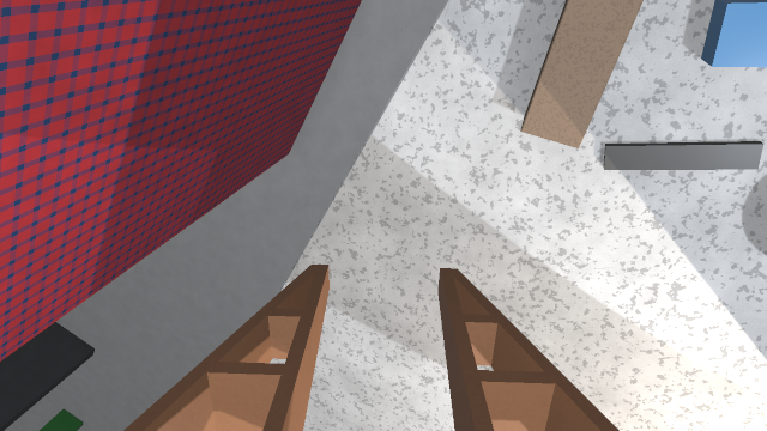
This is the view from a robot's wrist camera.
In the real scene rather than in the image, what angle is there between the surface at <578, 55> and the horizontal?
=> 0 degrees.
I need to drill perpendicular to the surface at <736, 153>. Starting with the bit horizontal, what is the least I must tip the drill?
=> 90 degrees.
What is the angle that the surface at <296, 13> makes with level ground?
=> 90 degrees.
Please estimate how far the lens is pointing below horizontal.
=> 57 degrees.
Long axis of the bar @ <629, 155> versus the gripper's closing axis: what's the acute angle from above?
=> 9 degrees.
